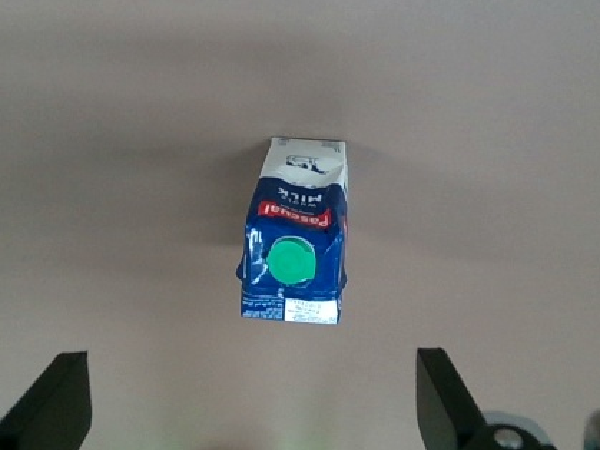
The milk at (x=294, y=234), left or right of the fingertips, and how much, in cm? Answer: Right 1.6 cm.
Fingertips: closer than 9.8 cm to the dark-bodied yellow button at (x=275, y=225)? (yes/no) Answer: I can't answer that: there isn't a dark-bodied yellow button in the photo.
